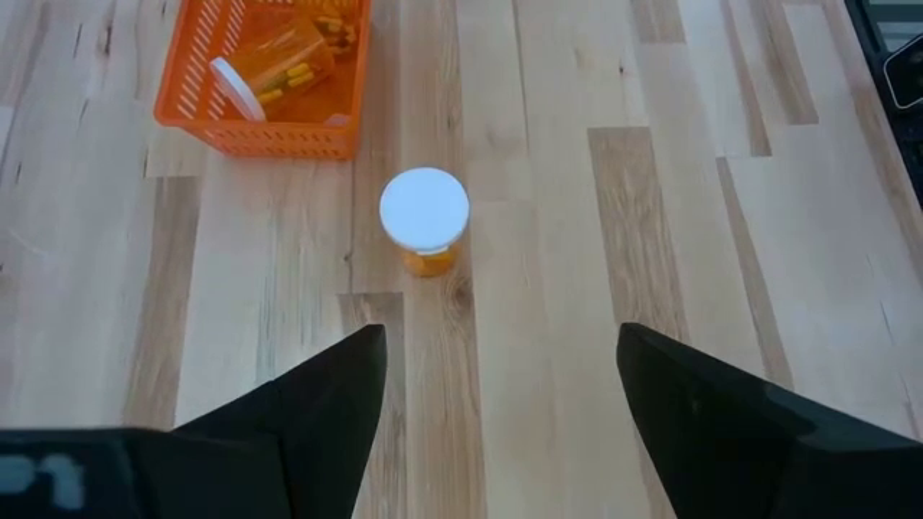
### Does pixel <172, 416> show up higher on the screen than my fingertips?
no

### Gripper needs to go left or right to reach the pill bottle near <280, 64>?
left

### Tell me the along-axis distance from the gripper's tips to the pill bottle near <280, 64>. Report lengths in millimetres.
241 mm

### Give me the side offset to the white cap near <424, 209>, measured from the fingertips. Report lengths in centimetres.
left 3.1 cm

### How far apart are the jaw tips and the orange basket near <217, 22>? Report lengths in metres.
0.315 m

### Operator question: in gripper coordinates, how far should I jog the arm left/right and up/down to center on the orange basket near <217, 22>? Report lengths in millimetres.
left 174 mm and up 101 mm

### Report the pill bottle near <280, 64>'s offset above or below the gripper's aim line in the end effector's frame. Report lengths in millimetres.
up 75 mm

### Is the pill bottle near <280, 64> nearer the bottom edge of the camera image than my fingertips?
no

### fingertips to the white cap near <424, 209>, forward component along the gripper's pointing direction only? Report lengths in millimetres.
136 mm

